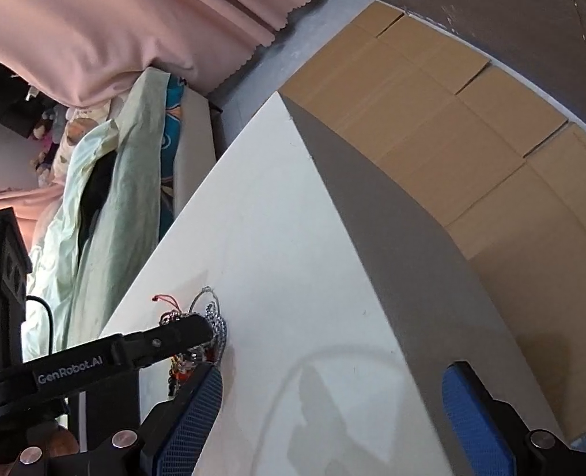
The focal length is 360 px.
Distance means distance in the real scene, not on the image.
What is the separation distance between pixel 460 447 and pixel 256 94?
1.525 meters

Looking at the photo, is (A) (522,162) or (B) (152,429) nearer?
(B) (152,429)

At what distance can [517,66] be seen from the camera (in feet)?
1.853

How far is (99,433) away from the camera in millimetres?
256

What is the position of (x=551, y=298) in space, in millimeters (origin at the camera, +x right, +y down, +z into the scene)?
(384, 82, 423)

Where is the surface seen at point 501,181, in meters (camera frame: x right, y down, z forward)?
(0.367, -0.109, 0.553)

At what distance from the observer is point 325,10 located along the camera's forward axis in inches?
52.49

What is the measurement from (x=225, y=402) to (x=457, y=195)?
56.7 centimetres

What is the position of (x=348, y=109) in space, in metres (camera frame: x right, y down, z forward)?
(0.149, -0.366, 0.951)

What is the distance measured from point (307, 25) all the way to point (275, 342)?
1.580 meters

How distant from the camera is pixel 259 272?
0.219 meters

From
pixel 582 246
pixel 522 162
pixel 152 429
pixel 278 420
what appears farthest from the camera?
pixel 522 162

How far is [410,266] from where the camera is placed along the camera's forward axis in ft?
0.632

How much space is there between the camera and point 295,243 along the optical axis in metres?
0.201

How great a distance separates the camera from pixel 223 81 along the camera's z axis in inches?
65.49

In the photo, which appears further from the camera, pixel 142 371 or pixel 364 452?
pixel 142 371

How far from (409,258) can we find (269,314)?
87 millimetres

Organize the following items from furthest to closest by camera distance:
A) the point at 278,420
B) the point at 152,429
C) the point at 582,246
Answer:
the point at 582,246, the point at 278,420, the point at 152,429

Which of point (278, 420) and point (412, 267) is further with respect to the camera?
point (412, 267)

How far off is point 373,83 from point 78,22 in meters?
1.284

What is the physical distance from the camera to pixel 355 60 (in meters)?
1.019

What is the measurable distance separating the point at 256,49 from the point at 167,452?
1776 mm

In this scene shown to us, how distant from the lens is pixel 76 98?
1.314 metres
